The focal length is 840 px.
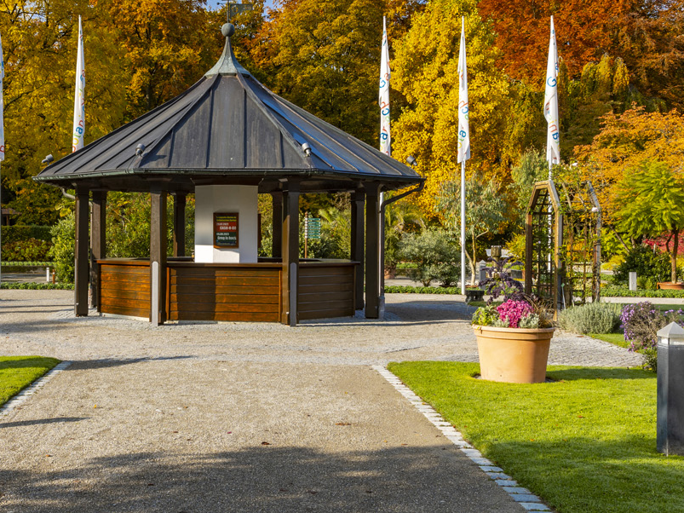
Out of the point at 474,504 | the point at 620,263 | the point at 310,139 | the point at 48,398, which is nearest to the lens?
the point at 474,504

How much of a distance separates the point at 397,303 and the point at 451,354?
31.4 ft

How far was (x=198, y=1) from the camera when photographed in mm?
41201

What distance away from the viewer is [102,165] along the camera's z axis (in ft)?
56.0

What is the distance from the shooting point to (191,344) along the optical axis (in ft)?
45.0

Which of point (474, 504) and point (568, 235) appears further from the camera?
point (568, 235)

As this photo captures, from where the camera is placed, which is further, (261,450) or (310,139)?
(310,139)

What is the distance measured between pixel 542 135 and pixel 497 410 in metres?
30.8

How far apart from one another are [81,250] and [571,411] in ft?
40.7

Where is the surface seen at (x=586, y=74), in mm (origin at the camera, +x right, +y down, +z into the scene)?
(10891, -8283, 40478)

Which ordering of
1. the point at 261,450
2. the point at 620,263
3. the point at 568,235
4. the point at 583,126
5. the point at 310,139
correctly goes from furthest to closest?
the point at 583,126 > the point at 620,263 > the point at 568,235 > the point at 310,139 > the point at 261,450

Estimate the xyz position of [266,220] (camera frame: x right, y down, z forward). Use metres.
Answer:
(-2.68, -1.27, 29.40)

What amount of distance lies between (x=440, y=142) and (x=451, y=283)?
27.6 ft

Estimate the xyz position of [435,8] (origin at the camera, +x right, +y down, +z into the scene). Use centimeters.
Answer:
(387, -1060, 3689)

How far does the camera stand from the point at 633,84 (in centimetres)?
4296

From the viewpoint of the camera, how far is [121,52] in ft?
118

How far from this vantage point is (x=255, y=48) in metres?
43.4

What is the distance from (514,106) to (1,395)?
101ft

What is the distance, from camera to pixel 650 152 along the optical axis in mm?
32782

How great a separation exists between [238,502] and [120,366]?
620 centimetres

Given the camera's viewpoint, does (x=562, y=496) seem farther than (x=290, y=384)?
No

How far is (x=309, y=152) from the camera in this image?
16.9 metres

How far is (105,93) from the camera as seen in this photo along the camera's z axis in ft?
106
